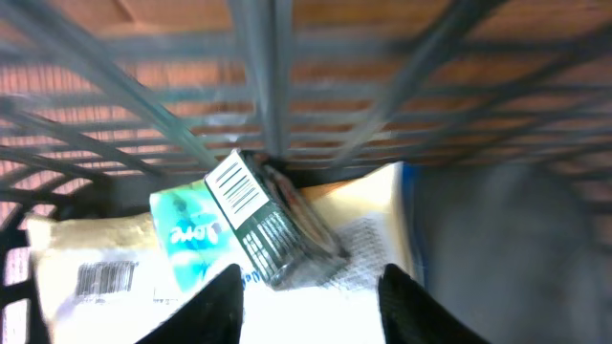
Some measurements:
1. If a push sent the teal packet near 188,236 sliding away from the cream packet near 375,229, which direction would it head from the camera's viewpoint, right or left?
(A) right
(B) left
B
2. Sweeping the cream packet near 375,229 farther from the teal packet near 188,236: fingers go on which side of the cream packet near 375,229, right or left, in the camera view?
(A) right
(B) left
B
